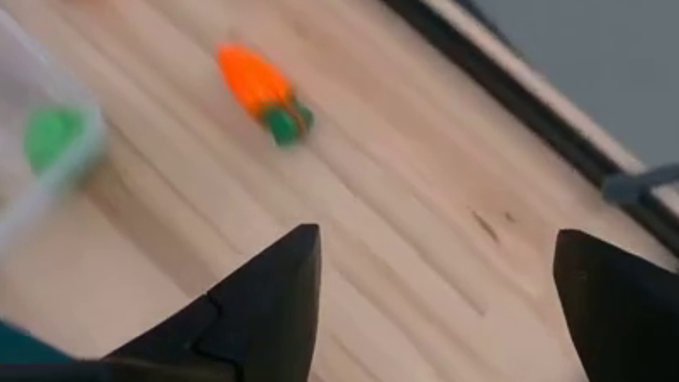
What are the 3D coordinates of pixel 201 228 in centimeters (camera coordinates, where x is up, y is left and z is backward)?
(-2.8, 10.4, -43.0)

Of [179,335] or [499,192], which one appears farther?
[499,192]

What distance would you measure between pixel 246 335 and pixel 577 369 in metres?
0.401

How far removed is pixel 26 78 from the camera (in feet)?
1.500

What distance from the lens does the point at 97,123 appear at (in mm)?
387

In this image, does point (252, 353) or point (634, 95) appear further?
point (634, 95)

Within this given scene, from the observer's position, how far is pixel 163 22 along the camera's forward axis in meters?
0.460

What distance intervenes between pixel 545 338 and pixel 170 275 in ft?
0.926

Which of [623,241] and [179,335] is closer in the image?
[179,335]

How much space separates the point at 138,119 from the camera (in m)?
0.447

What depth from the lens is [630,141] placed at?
124.7 cm

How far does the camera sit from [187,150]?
0.441 m

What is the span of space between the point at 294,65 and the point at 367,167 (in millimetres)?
103

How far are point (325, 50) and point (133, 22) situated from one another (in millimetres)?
160

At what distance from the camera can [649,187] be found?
39.2 centimetres

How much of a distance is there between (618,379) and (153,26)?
1.492 feet

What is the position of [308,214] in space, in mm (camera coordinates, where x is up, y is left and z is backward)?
(-18, 23, -429)

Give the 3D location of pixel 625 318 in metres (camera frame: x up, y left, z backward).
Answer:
(-0.019, -0.043, -0.082)

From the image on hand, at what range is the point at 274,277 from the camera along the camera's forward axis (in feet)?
0.274

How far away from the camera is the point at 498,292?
0.413 meters

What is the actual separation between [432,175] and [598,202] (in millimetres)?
132

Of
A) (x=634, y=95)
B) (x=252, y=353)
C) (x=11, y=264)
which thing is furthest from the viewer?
(x=634, y=95)

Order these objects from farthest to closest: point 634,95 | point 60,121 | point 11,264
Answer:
1. point 634,95
2. point 11,264
3. point 60,121
